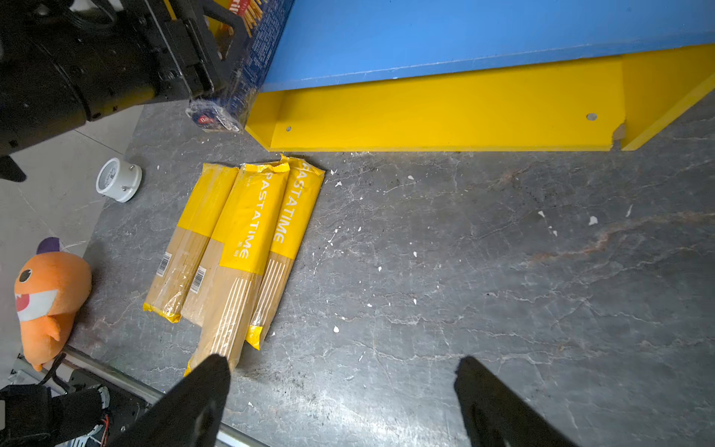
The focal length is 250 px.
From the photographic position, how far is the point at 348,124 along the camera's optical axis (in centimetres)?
41.2

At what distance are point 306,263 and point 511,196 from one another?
289 millimetres

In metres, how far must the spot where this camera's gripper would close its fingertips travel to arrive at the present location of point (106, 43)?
0.241

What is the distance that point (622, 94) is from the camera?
0.292 meters

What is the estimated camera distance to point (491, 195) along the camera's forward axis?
321mm

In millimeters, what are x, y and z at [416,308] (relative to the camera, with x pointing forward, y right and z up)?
(313, 92, -101)

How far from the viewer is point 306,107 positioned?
45.2cm

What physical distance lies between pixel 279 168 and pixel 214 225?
0.538ft

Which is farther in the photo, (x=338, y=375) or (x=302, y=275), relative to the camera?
(x=302, y=275)

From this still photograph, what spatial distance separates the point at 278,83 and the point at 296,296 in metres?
0.268

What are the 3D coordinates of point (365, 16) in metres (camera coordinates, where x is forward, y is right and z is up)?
(0.280, 0.026, 0.216)

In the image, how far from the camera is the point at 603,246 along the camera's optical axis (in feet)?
0.887

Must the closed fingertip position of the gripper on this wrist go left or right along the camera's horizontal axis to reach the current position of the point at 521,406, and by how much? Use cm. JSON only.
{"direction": "right", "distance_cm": 4.9}

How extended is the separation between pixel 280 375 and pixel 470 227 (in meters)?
0.317

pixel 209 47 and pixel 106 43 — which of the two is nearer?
pixel 106 43

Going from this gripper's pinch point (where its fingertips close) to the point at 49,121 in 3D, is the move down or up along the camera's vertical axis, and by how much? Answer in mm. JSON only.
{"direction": "up", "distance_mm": 108}

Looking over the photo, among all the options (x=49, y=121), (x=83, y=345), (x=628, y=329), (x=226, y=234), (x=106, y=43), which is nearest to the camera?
(x=49, y=121)

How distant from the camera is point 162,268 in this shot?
0.435m

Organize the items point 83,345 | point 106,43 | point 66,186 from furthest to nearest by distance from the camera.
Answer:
1. point 66,186
2. point 83,345
3. point 106,43

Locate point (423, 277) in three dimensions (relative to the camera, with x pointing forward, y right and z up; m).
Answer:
(0.321, 0.103, -0.066)

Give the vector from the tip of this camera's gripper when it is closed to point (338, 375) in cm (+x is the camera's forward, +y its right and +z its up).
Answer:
(22.8, -0.4, -13.3)

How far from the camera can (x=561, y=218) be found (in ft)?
0.949

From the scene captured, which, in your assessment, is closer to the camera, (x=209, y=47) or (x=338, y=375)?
(x=209, y=47)

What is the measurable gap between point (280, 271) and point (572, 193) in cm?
38.0

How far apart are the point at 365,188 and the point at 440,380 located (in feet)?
0.821

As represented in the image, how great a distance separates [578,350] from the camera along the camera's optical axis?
254 mm

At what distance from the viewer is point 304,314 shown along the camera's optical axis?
0.359 metres
